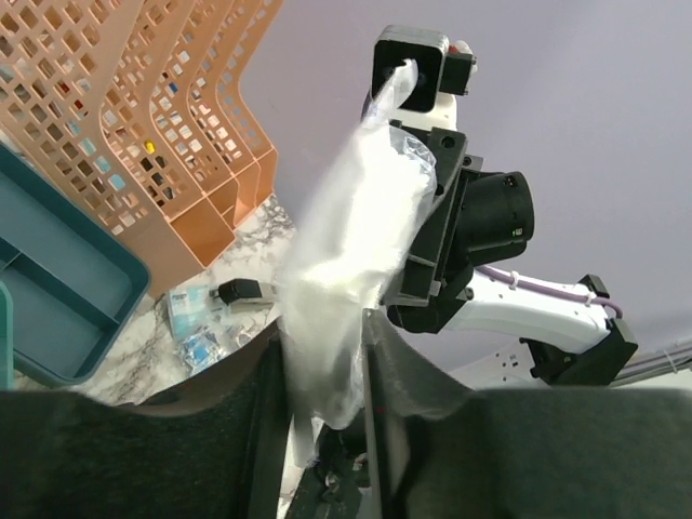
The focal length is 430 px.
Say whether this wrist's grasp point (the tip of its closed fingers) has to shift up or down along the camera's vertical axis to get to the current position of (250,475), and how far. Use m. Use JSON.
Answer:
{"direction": "down", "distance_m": 0.018}

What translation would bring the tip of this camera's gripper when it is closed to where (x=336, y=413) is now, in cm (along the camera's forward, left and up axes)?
(-1.9, -0.3, -2.7)

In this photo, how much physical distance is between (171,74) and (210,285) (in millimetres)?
273

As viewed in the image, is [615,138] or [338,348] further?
[615,138]

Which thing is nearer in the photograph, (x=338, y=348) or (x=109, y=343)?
(x=338, y=348)

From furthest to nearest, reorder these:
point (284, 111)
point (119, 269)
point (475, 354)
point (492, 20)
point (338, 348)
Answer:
point (475, 354)
point (284, 111)
point (492, 20)
point (119, 269)
point (338, 348)

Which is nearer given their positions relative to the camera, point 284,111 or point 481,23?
point 481,23

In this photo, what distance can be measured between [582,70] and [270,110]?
54.0 cm

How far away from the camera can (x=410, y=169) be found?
140 mm

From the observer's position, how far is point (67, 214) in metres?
0.423

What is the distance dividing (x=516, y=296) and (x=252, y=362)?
367 millimetres

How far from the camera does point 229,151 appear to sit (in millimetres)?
643

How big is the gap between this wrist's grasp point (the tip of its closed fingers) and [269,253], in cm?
60.1

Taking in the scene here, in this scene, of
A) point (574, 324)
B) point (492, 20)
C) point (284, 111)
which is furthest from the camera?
point (284, 111)

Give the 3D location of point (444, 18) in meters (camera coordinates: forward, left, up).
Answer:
(0.683, -0.154, 0.400)

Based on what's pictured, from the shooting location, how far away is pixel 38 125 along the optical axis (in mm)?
408

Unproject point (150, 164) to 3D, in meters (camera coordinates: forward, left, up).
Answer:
(0.524, 0.248, 0.125)

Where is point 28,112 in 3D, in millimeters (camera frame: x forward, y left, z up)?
(403, 309, 147)

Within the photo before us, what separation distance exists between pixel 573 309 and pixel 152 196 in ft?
1.640

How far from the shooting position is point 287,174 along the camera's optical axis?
2.798 ft

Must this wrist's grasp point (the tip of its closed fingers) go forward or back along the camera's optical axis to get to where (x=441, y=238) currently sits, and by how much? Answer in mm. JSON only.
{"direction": "forward", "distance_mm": 90}

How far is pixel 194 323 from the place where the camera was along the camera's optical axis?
0.509m

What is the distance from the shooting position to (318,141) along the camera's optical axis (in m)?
0.812

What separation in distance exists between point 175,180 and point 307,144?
14.10 inches

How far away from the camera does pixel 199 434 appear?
4.9 centimetres

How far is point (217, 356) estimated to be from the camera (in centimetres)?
51.3

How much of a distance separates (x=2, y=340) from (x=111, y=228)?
23.5 centimetres
